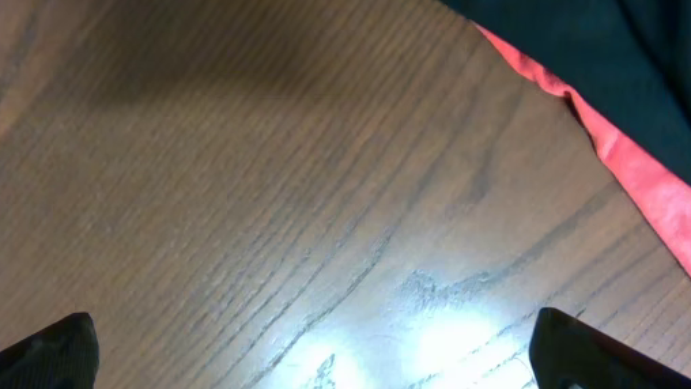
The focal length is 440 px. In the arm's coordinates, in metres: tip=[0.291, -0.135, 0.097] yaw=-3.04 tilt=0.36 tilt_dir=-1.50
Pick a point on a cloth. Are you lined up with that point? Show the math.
Cloth: pixel (623, 12)
Spot straight below the gripper: (308, 246)
Gap right in the picture ≈ 0.129 m
Gap up in the picture ≈ 0.101 m
Picture right, in the arm's axes = (cos(yaw), sin(yaw)) = (cos(-3.04), sin(-3.04)) = (-0.995, -0.101)
Picture up, in the arm's axes = (-sin(yaw), cos(yaw)) = (0.101, -0.995)
Move = gap right · picture right + gap up · picture up = 0.129 · (-0.995, -0.101) + 0.101 · (0.101, -0.995) = (-0.118, -0.114) m
Goal = tip + move = (0.291, -0.135) + (-0.118, -0.114) = (0.173, -0.249) m
Length of the move = √((-0.118)² + (-0.114)²) = 0.164 m
Lined up (within 0.02 m)? 0.164 ≥ 0.02, so no
